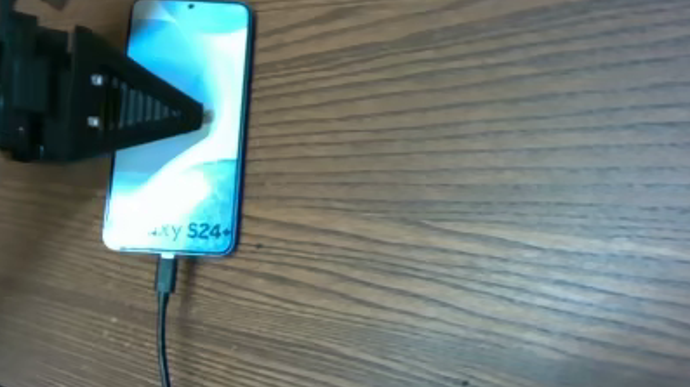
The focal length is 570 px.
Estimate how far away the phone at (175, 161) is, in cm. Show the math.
Actual span ≈ 16.0 cm
Edge pixels: (168, 254), (189, 0)
Span in pixels = √((189 − 168)² + (254 − 0)²) = 255 px
Distance = focal length × actual span ÷ span in pixels = 570 × 16.0 ÷ 255 = 35.8 cm
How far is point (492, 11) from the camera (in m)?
0.285
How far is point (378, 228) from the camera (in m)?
0.294
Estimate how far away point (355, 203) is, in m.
0.302
